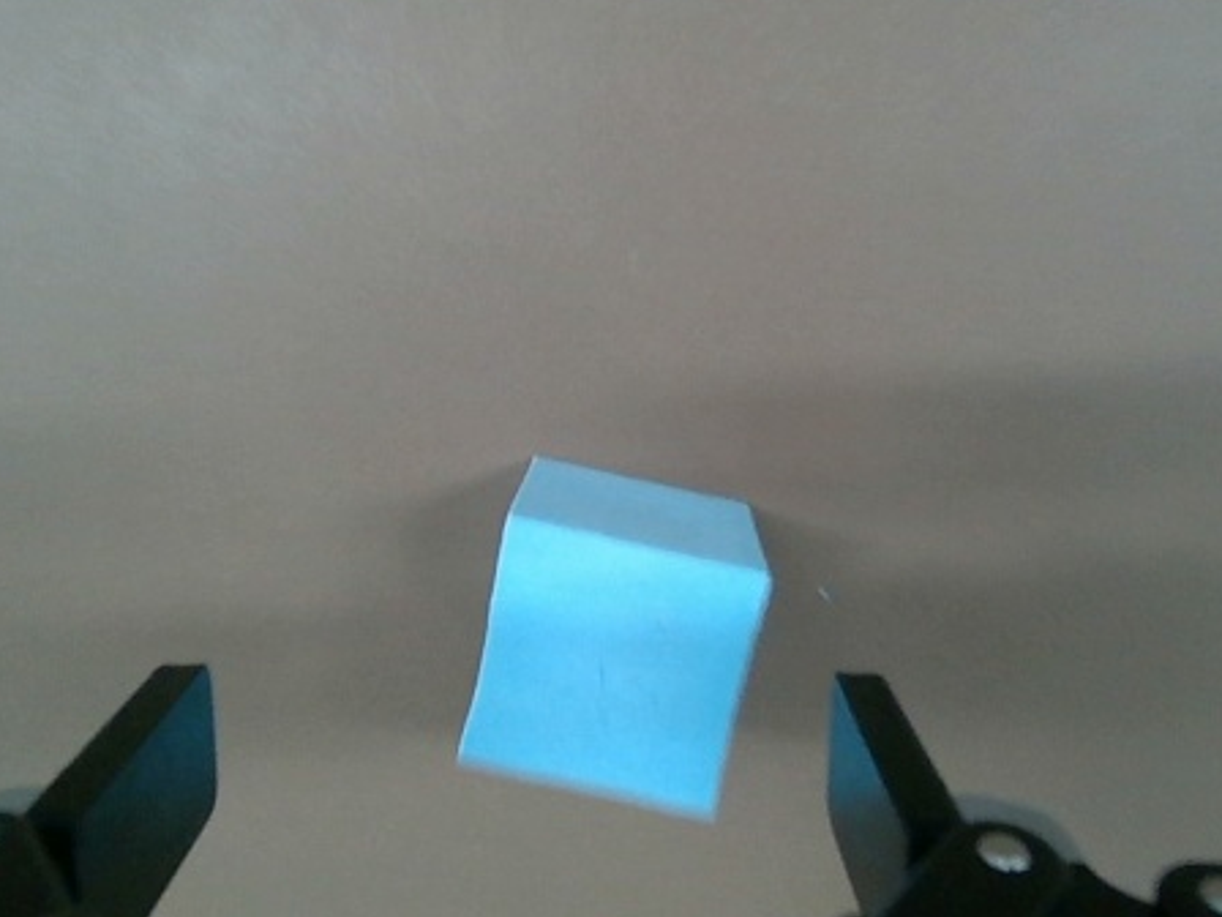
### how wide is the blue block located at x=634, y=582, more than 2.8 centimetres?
yes

